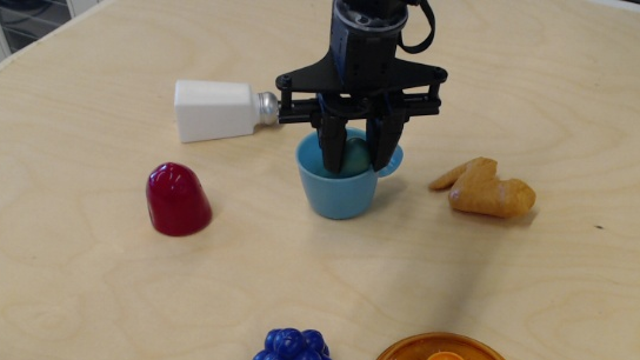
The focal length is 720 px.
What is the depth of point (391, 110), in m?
0.43
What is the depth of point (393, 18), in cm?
38.0
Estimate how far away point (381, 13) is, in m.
0.37
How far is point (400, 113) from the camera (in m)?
0.43
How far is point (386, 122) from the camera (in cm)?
43.4
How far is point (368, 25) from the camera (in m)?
0.38
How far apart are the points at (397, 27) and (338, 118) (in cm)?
6.7
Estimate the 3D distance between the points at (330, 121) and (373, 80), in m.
0.04
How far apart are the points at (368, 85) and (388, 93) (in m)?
0.02
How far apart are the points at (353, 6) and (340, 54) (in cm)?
3.7
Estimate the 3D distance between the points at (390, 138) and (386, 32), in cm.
8.0
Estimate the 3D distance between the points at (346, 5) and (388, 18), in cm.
2.5
